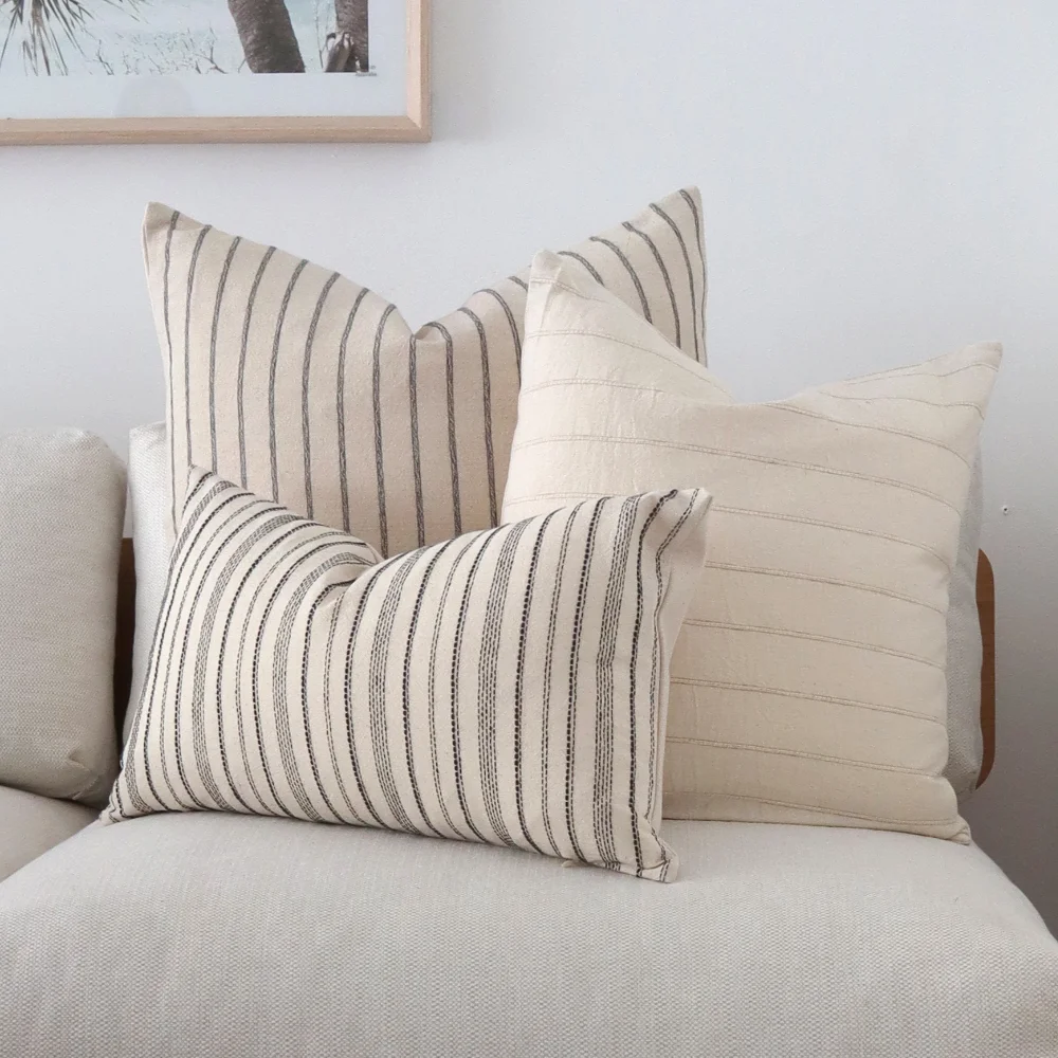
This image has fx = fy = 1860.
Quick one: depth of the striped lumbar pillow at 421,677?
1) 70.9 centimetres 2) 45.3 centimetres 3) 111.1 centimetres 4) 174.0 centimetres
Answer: 4
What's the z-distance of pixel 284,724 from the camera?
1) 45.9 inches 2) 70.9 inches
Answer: 2
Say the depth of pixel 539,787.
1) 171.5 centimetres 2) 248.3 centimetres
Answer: 1
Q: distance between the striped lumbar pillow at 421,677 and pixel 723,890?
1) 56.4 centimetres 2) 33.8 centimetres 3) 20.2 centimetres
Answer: 2
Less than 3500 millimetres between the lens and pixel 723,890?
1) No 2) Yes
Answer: 2
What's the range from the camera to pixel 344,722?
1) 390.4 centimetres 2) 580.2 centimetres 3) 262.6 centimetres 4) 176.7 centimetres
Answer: 4
